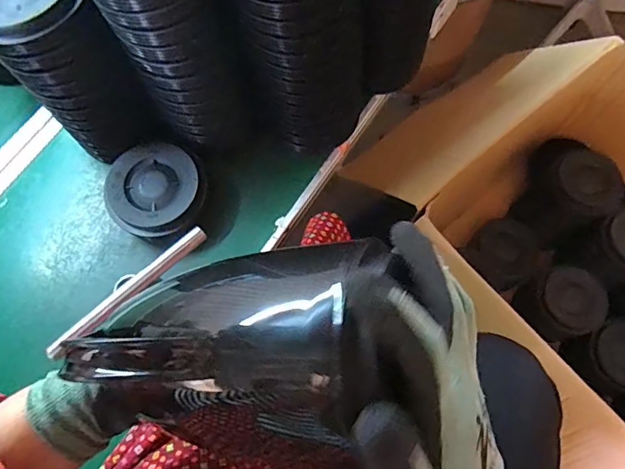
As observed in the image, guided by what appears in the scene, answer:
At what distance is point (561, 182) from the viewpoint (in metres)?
0.85

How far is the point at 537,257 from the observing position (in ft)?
2.94

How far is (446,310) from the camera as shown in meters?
0.25

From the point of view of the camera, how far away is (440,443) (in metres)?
0.22

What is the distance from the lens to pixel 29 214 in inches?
23.78

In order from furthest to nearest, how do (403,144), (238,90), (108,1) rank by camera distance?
(403,144), (238,90), (108,1)

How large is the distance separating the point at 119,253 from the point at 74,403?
307 millimetres

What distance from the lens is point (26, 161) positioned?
2.071ft

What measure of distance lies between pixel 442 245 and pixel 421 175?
11.1 cm

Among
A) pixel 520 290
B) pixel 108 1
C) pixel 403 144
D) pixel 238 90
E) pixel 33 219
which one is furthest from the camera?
pixel 520 290

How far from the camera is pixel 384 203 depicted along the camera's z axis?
96.4cm

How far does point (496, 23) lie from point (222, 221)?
144.3 cm

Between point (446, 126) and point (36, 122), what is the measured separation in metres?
0.60

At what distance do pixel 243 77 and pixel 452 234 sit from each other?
651 millimetres

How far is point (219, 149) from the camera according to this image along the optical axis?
1.878 feet

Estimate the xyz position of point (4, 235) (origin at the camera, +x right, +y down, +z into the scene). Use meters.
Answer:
(-0.391, 0.002, 0.593)

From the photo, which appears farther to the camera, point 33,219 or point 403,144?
point 403,144

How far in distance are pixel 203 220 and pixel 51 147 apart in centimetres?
23.6

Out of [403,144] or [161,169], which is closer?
[161,169]

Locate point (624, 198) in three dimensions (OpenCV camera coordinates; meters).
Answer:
(0.534, -0.060, 0.807)

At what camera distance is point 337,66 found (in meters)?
0.53

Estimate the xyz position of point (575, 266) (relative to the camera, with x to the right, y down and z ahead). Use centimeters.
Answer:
(48.3, 5.9, 86.0)

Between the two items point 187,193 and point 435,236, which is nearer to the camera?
point 187,193
